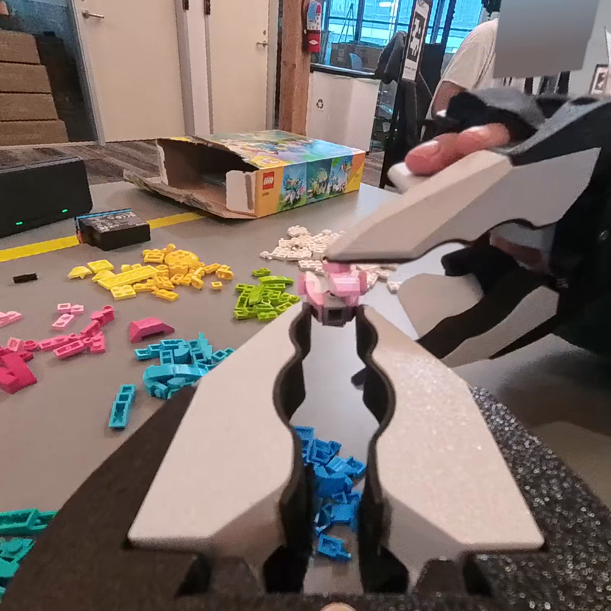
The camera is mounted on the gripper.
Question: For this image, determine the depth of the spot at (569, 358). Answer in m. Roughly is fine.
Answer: The camera is 0.32 m from the spot at (569, 358).

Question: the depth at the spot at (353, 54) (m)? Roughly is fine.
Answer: I'd say 5.02 m.

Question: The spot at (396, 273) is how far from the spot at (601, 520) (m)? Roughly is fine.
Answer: It comes to 0.38 m.

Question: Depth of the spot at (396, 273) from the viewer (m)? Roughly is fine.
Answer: 0.43 m, roughly.

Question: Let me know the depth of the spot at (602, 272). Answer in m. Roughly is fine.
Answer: The camera is 0.17 m from the spot at (602, 272).

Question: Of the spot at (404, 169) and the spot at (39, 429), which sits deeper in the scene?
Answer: the spot at (39, 429)

